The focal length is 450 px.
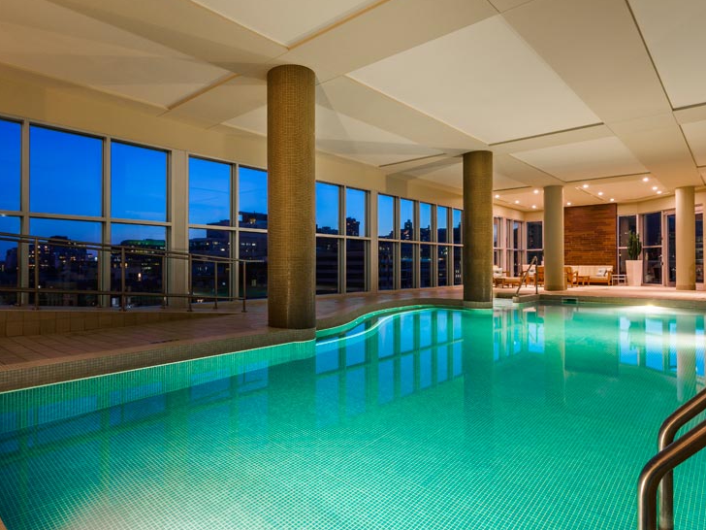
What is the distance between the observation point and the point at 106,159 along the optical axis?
6.51 m

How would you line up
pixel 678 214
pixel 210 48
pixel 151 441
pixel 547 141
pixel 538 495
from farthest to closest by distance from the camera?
pixel 678 214 → pixel 547 141 → pixel 210 48 → pixel 151 441 → pixel 538 495

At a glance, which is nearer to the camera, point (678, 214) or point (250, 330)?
point (250, 330)

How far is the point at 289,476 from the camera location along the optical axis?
2301 mm

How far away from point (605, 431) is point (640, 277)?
15.4 metres

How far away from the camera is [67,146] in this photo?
6387 mm

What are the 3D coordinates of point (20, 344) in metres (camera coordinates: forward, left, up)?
(4.35, 3.44, -0.82)

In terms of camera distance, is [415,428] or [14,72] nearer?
[415,428]

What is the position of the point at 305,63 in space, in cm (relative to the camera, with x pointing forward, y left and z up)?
(520, 57, 237)

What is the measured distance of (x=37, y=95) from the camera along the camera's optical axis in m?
5.80

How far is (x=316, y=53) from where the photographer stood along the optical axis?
4931 mm

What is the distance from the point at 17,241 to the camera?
526 cm

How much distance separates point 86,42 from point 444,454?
5.27 meters

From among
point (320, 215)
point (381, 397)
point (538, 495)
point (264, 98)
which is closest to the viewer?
point (538, 495)

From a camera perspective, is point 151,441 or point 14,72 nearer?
point 151,441

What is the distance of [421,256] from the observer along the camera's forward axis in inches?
540

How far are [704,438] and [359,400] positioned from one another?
271 cm

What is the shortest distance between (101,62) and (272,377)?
14.0 ft

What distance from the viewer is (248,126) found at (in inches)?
305

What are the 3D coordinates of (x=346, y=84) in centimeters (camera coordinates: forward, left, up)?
(586, 10, 237)

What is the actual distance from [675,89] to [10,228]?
30.2 feet

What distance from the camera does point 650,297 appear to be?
35.1 ft

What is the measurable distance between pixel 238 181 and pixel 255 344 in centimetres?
442
